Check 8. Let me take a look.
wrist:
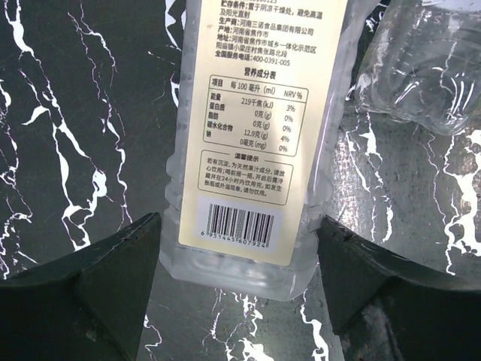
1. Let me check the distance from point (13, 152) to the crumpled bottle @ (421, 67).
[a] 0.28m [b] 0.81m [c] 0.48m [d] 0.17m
a
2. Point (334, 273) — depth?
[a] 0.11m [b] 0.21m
a
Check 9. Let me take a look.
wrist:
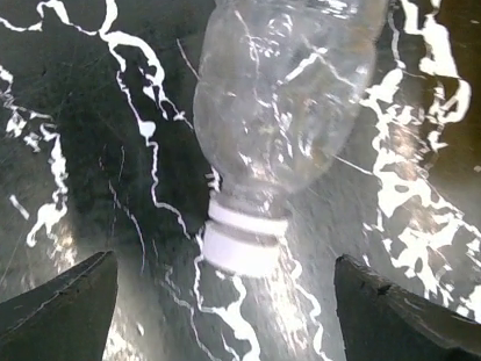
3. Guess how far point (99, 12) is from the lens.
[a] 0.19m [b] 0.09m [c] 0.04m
a
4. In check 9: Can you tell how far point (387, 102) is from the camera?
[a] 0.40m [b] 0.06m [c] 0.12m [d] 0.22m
d
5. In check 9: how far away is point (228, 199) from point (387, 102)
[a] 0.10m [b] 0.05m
a
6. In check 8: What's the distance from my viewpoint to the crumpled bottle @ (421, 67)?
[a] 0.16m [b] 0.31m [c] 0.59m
a
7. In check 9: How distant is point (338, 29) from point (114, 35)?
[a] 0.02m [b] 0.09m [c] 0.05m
b
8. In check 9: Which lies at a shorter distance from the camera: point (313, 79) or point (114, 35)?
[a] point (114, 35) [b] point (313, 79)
b
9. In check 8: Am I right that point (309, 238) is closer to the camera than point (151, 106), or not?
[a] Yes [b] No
a
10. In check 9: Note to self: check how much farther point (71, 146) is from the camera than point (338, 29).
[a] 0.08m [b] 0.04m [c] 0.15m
b
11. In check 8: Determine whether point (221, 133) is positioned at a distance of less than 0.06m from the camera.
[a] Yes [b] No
b
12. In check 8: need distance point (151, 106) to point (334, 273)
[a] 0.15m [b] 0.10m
a
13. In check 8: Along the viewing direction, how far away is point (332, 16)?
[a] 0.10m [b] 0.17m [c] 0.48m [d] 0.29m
a
